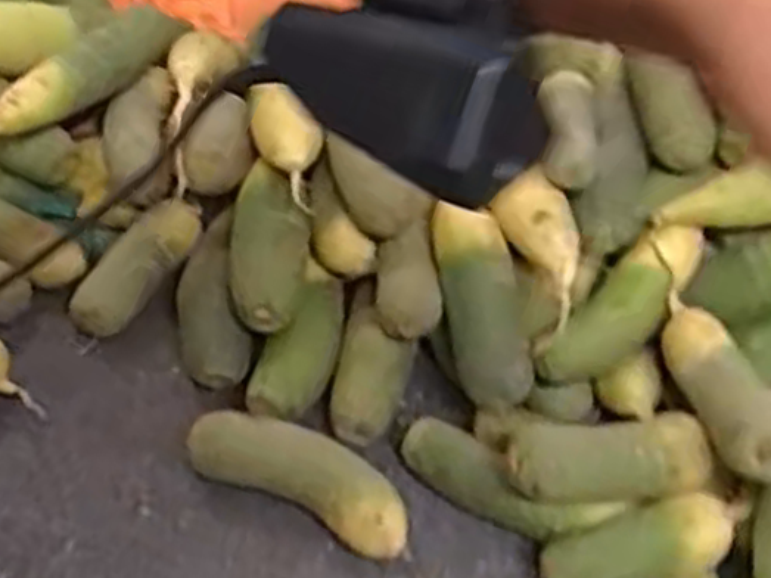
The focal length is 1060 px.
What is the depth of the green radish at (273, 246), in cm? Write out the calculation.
Opposite edges: (269, 165), (261, 335)
Actual size ~ 12.4 cm
Size in the image = sqrt((269 - 261)**2 + (335 - 165)**2) = 170 px
Distance = focal length * actual size / size in the image = 1060 * 12.4 / 170 = 77.3 cm
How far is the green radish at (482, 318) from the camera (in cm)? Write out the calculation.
Opposite edges: (463, 209), (498, 409)
Actual size ~ 14.3 cm
Size in the image = sqrt((498 - 463)**2 + (409 - 209)**2) = 203 px
Distance = focal length * actual size / size in the image = 1060 * 14.3 / 203 = 74.7 cm
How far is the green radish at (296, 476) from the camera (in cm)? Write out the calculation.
Opposite edges: (192, 423), (408, 533)
Actual size ~ 16.1 cm
Size in the image = sqrt((408 - 192)**2 + (533 - 423)**2) = 242 px
Distance = focal length * actual size / size in the image = 1060 * 16.1 / 242 = 70.5 cm
